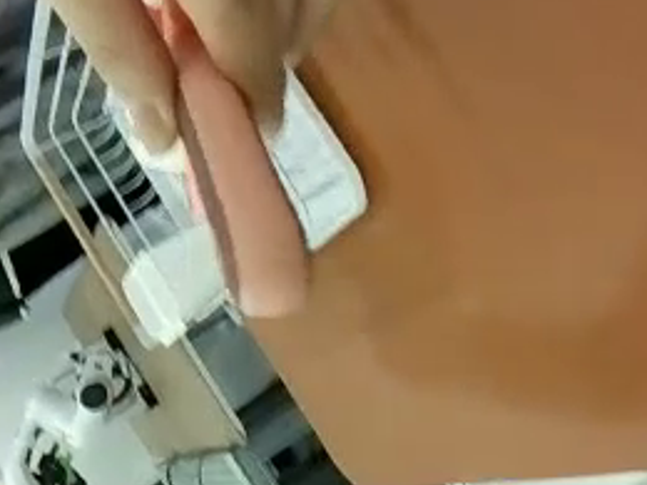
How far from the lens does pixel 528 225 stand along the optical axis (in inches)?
24.93

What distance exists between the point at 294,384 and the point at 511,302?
54.9 centimetres

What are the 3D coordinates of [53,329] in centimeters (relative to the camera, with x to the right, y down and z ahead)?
(-100.4, 32.1, 325.6)

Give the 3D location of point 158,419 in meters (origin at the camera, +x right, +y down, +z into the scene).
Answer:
(-0.470, 0.504, 2.520)

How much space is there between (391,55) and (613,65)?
8.47 inches

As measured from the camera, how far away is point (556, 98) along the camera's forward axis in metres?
0.55

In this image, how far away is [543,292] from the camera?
654 mm

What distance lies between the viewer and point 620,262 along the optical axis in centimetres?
56.7

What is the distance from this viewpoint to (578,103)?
0.54 meters

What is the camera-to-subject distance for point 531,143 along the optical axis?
589 millimetres

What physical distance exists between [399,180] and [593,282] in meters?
0.20

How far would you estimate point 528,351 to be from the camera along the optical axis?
70.4cm

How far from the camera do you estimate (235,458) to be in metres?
2.02

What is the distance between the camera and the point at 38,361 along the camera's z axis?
126.57 inches

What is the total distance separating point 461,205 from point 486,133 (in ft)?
0.27

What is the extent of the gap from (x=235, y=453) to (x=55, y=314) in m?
1.50

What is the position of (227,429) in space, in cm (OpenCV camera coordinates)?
(-21.8, 43.0, 204.6)

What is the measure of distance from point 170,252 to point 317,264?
0.16 metres
